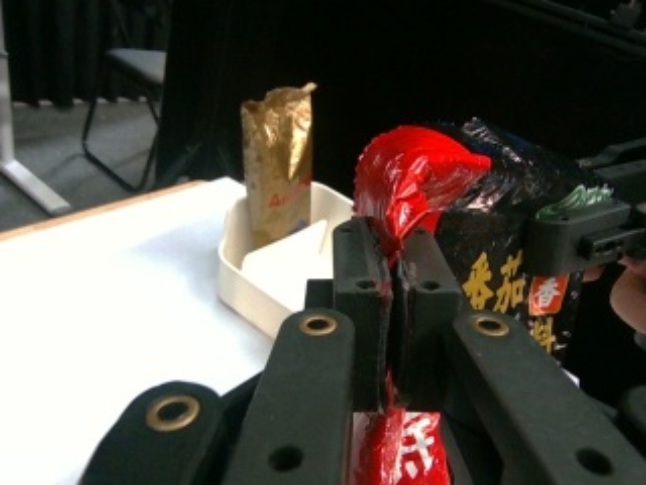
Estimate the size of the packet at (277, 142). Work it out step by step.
True size ~ 13.1 cm
Endpoints: (277, 89), (277, 239)
Size in the image = 239 - 89 = 150 px
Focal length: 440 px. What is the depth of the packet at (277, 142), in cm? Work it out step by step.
Depth = focal length * true size / size in the image = 440 * 13.1 / 150 = 38.4 cm
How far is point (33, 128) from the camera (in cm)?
189.1
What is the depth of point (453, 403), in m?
0.07
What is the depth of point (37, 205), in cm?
146.1
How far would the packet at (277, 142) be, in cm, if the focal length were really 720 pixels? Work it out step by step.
Depth = focal length * true size / size in the image = 720 * 13.1 / 150 = 62.9 cm
